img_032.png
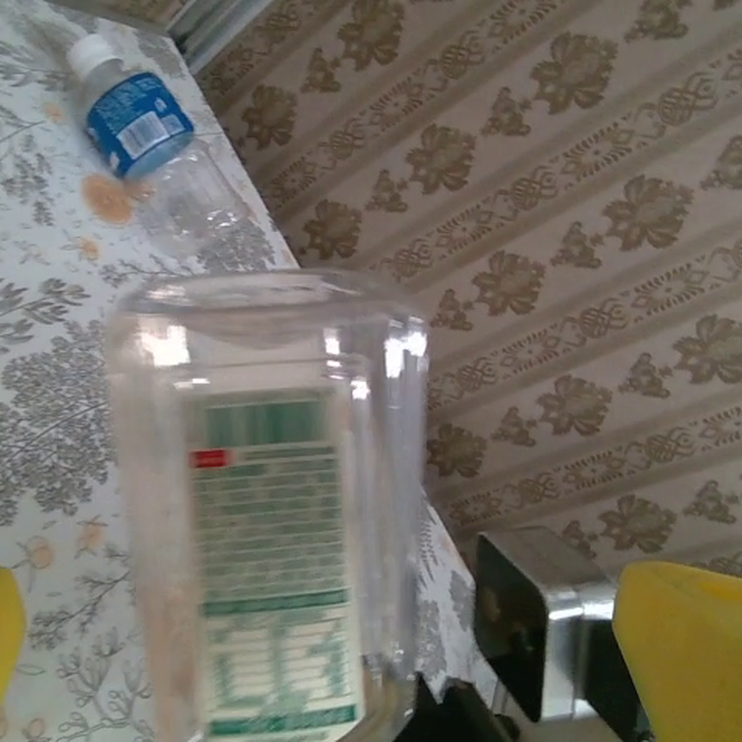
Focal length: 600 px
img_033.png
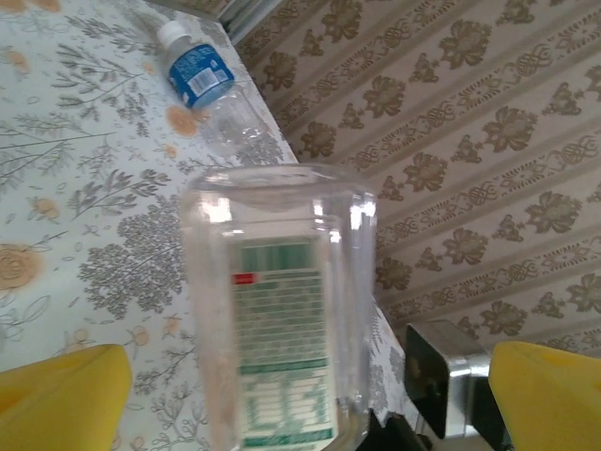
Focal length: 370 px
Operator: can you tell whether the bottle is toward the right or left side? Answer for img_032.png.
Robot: left
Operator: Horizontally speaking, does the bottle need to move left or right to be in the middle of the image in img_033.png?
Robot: right
